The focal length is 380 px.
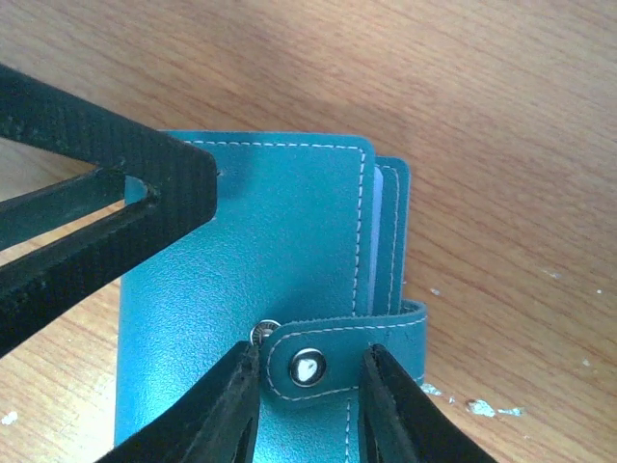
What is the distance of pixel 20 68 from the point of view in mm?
126

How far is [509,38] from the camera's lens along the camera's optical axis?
10.9cm

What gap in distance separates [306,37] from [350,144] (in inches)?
1.73

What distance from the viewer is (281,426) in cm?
9.3

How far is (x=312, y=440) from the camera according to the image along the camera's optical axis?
0.094 m

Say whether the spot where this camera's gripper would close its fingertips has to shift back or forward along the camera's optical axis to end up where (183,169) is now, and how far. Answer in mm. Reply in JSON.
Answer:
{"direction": "back", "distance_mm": 17}

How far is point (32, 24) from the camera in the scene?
0.125 m

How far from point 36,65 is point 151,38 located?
41 mm

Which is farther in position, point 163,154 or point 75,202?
point 75,202

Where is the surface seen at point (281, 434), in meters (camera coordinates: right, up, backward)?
(-0.007, -0.051, -0.093)

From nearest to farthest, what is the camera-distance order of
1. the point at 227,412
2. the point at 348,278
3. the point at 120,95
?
the point at 227,412 → the point at 348,278 → the point at 120,95

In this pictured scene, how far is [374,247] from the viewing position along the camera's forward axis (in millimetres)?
98

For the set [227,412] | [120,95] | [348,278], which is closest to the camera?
[227,412]

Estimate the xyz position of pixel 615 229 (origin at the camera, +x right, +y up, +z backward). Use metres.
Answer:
(0.088, 0.000, -0.107)

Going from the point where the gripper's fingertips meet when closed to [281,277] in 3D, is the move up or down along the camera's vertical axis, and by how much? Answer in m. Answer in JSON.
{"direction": "up", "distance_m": 0.021}

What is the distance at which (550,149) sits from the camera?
4.26 inches

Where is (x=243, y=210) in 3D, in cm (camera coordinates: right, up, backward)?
(-1.6, 0.5, -9.5)

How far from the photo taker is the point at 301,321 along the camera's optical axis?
0.295 ft

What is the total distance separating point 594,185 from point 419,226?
51 mm

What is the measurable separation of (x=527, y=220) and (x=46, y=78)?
6.28 inches

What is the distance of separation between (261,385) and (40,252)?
5.5 centimetres

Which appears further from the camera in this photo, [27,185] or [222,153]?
[27,185]

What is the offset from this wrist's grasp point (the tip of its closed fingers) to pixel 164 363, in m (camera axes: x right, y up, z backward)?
(-0.038, -0.002, -0.001)

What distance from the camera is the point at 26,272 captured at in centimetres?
6.1

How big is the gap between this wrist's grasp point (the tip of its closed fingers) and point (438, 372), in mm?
42

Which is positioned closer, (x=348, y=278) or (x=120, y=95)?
(x=348, y=278)
